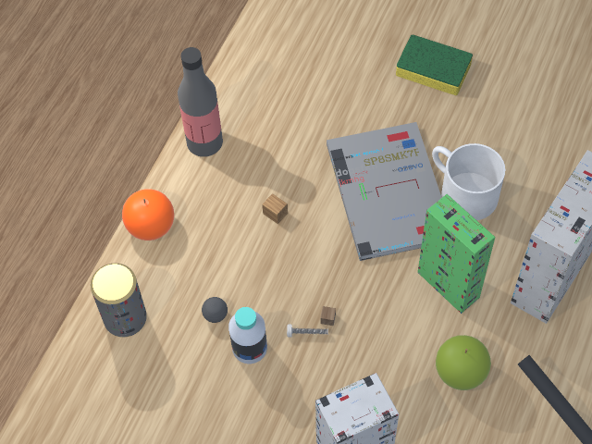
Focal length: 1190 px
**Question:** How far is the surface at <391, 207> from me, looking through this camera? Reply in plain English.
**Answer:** The range from the camera to the surface at <391, 207> is 187 cm.

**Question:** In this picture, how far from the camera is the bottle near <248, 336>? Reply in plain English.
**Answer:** The camera is separated from the bottle near <248, 336> by 169 cm.

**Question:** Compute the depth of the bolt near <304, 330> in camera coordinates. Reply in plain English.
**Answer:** The camera sees the bolt near <304, 330> at a depth of 177 cm.

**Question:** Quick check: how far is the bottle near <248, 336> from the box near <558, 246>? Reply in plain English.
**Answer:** The segment joining the bottle near <248, 336> and the box near <558, 246> has a length of 45 cm.

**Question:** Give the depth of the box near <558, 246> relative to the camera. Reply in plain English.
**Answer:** In camera coordinates, the box near <558, 246> has a depth of 160 cm.

